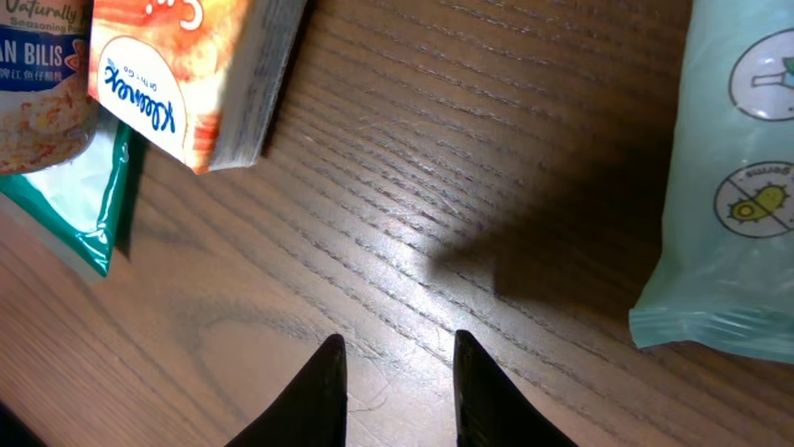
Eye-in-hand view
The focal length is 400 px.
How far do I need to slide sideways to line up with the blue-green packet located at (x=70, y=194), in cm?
12.9 centimetres left
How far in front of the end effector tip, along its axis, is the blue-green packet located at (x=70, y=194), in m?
0.076 metres
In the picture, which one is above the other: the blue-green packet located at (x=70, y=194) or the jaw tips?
the blue-green packet located at (x=70, y=194)
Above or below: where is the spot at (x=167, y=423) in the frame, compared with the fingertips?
below
